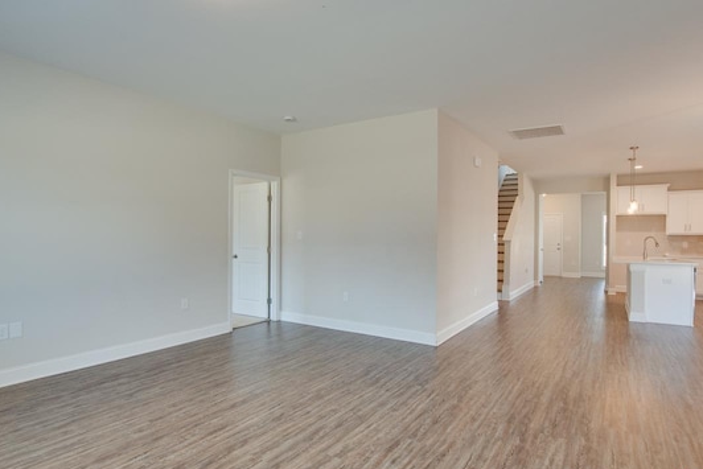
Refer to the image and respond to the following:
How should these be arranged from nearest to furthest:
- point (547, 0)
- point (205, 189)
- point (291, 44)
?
point (547, 0) < point (291, 44) < point (205, 189)

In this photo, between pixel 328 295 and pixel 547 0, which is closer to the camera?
pixel 547 0

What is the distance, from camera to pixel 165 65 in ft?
11.4

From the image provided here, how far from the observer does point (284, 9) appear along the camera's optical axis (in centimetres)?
257

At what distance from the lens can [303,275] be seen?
5581 millimetres

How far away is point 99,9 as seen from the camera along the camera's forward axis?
2660mm

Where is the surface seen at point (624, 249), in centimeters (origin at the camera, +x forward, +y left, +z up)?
(869, -632, -34)

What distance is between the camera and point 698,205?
7.65 m

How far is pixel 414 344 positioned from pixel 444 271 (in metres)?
0.92

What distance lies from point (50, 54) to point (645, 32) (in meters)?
4.55

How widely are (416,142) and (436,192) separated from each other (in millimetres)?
643

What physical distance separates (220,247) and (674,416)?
4711 millimetres

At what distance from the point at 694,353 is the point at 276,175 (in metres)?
5.52

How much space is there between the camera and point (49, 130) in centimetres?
362

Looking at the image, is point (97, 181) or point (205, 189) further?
point (205, 189)

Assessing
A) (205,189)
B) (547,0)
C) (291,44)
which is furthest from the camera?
(205,189)

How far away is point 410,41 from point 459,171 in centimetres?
237

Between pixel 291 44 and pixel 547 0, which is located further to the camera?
pixel 291 44

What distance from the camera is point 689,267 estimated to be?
17.1 feet

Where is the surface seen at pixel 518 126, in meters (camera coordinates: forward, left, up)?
(4.92, -2.15, 1.39)

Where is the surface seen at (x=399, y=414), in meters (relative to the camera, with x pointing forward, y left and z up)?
(2.74, -0.35, -1.27)

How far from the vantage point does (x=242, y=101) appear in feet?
14.3

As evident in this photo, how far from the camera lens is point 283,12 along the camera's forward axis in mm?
2599
